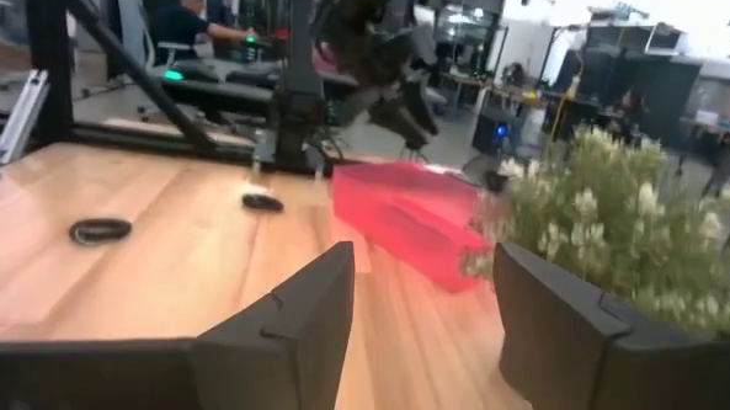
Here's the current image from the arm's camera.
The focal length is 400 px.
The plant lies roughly 18.6 cm from the fingertips.
